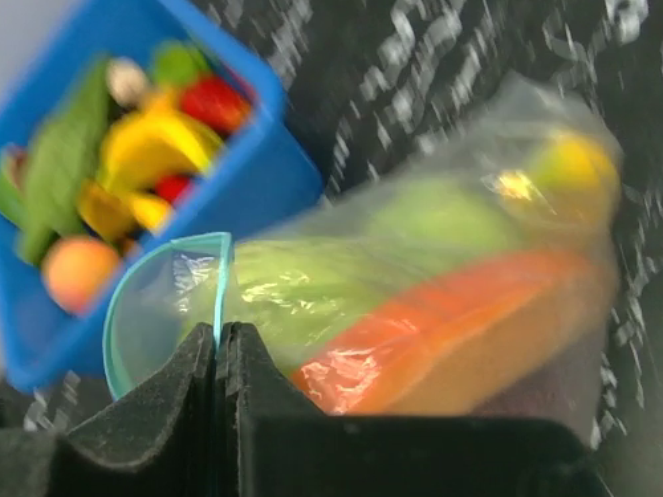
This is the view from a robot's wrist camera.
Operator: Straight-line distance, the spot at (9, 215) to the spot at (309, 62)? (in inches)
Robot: 13.4 inches
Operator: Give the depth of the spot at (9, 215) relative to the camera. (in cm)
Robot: 55.4 centimeters
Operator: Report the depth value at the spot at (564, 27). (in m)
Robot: 0.436 meters
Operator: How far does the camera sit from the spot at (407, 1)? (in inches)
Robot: 20.7 inches
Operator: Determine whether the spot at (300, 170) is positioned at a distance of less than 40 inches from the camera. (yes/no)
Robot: yes
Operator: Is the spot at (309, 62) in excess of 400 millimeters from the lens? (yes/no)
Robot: yes
